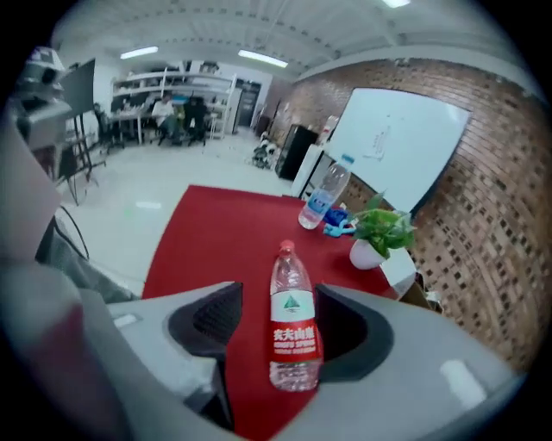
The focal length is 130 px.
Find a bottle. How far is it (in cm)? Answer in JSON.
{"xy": [326, 193], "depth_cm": 30.8}
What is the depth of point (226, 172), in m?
2.12
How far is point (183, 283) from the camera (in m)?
0.18
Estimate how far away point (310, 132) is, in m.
2.02
